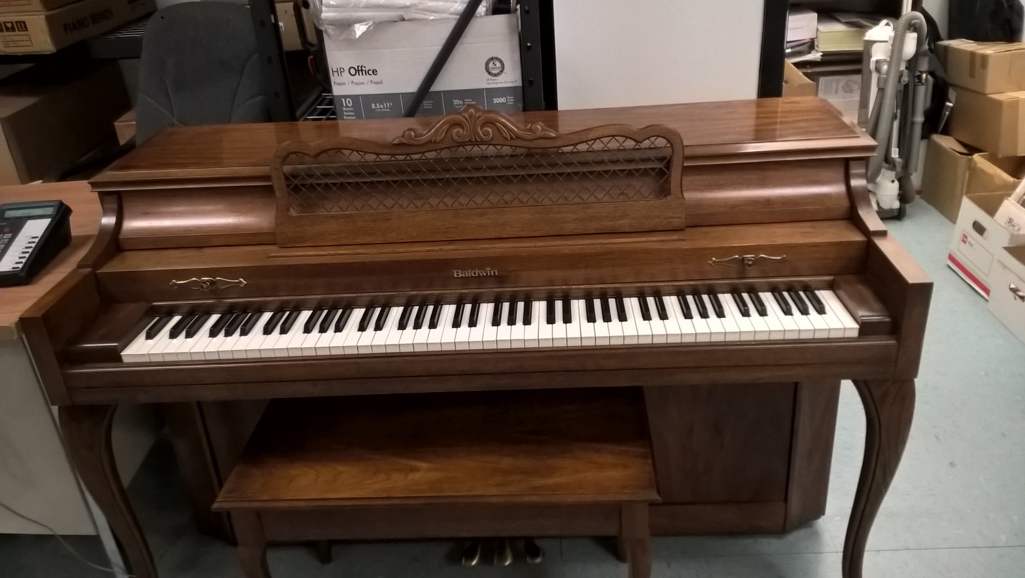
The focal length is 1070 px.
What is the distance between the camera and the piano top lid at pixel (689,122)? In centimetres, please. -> 200.8 cm from the camera.
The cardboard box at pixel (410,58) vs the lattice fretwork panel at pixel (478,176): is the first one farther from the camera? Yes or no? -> yes
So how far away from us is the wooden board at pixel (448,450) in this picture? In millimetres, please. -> Roughly 1871 mm from the viewpoint.
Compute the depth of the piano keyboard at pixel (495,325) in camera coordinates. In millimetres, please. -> Its depth is about 1778 mm.
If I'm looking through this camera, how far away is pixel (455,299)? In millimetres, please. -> That's 1856 mm.
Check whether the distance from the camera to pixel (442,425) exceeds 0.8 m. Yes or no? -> yes
